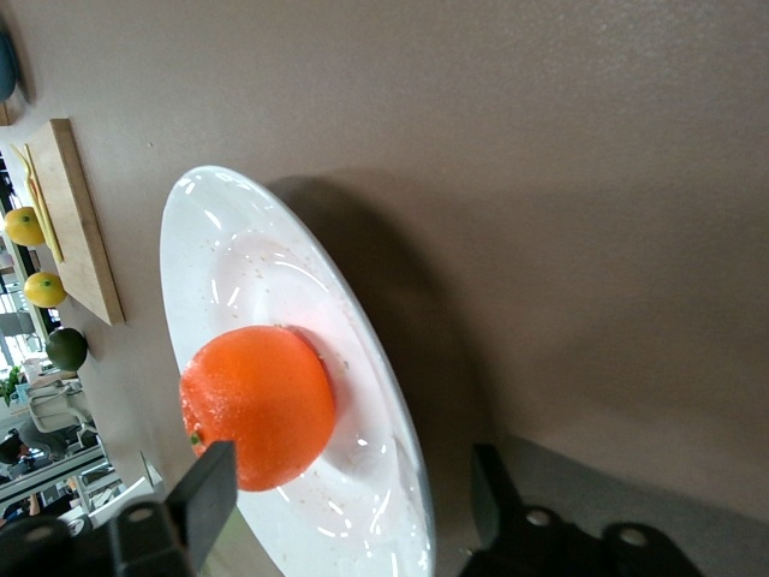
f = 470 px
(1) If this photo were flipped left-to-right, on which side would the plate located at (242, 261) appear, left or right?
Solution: Right.
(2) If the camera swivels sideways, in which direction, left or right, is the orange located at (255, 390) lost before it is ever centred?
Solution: Right.
